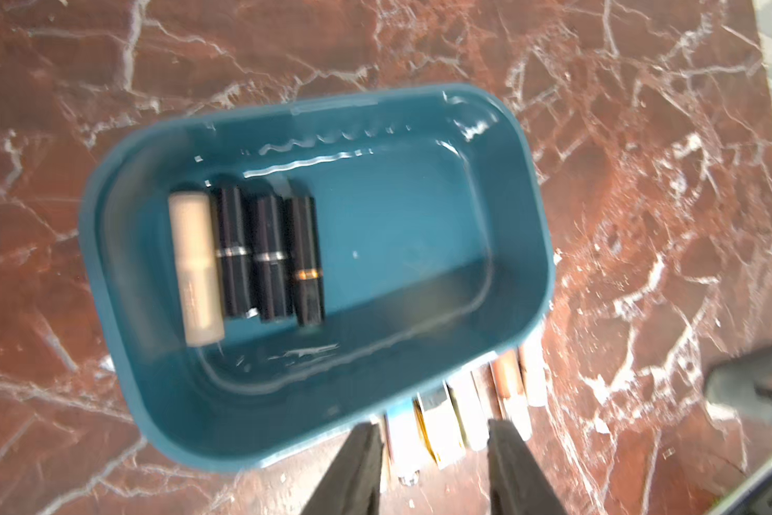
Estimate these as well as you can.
Q: Before grasping the teal storage box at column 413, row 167, should you move the gripper right? (yes/no)
A: No
Q: Give the distance from the end effector fingertips to the tan tube at column 187, row 204. Tell me briefly.
A: 19.4 cm from the fingertips.
Q: how far sideways is the lipstick at column 267, row 221 from the tool tip
Tell me briefly.
A: Something like 10.5 cm to the left.
Q: What forward distance along the approach axis separates the fingertips from the teal storage box? Tell me briefly.
A: 20.8 cm from the fingertips.
Q: Tell me whether the hand should shift up or down, as the wrist camera sees it, to point at the teal storage box. Tell me briefly.
A: Up, in the image.
